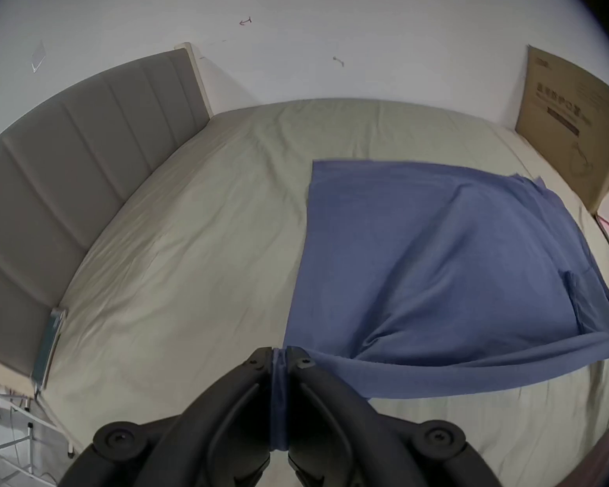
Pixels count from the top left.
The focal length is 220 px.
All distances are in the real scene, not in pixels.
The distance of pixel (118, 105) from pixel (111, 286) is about 47.6 cm.
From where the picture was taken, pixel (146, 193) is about 44.4 cm away.
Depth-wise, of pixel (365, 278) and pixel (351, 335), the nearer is pixel (351, 335).
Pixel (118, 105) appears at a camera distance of 36.3 cm.
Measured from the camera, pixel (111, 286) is 26.3 cm away.
